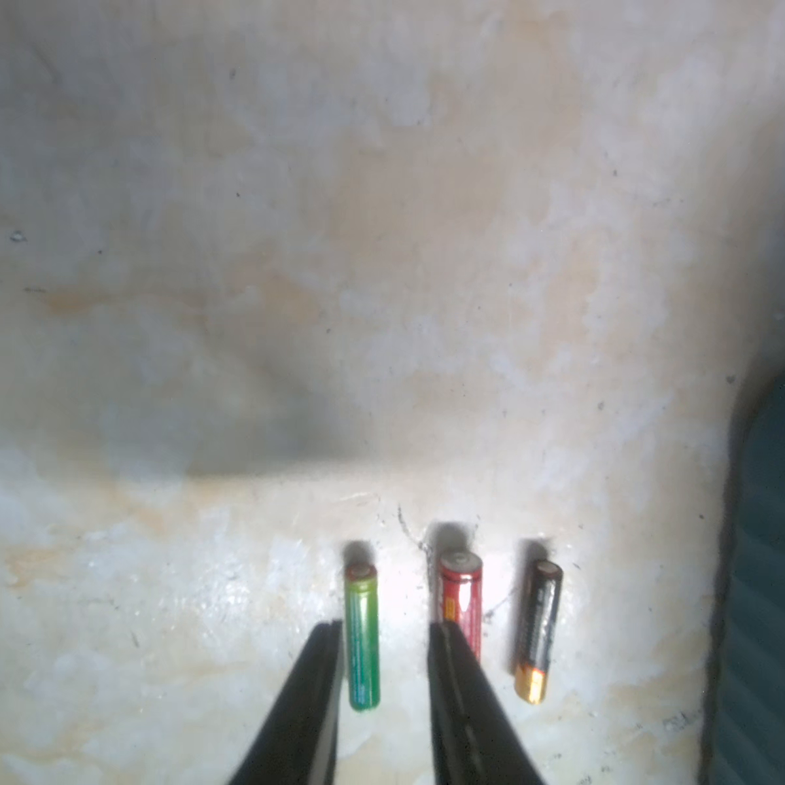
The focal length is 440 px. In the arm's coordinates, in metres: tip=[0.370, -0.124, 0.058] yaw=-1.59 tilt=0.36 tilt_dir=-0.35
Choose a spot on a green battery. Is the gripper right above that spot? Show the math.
Green battery: pixel (363, 640)
Going straight down, the gripper lands at: (381, 547)
Error right in the picture ≈ -0.007 m
Error up in the picture ≈ -0.023 m
Picture right, in the arm's axes = (cos(yaw), sin(yaw)) = (cos(-1.59), sin(-1.59)) = (-0.019, -1.000)
Picture up, in the arm's axes = (-sin(yaw), cos(yaw)) = (1.000, -0.019)
Move = error right · picture right + error up · picture up = -0.007 · (-0.019, -1.000) + (-0.023) · (1.000, -0.019) = (-0.023, 0.007) m
New position = tip + move = (0.370, -0.124) + (-0.023, 0.007) = (0.347, -0.117) m
Distance to move = √((-0.023)² + 0.007²) = 0.024 m
Lined up (within 0.02 m)? 0.024 ≥ 0.02, so no
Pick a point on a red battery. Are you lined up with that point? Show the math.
Red battery: pixel (462, 587)
Going straight down, the gripper lands at: (381, 547)
Error right in the picture ≈ 0.022 m
Error up in the picture ≈ -0.007 m
Picture right, in the arm's axes = (cos(yaw), sin(yaw)) = (cos(-1.59), sin(-1.59)) = (-0.019, -1.000)
Picture up, in the arm's axes = (-sin(yaw), cos(yaw)) = (1.000, -0.019)
Move = error right · picture right + error up · picture up = 0.022 · (-0.019, -1.000) + (-0.007) · (1.000, -0.019) = (-0.007, -0.022) m
New position = tip + move = (0.370, -0.124) + (-0.007, -0.022) = (0.363, -0.146) m
Distance to move = √((-0.007)² + (-0.022)²) = 0.023 m
Lined up (within 0.02 m)? 0.023 ≥ 0.02, so no
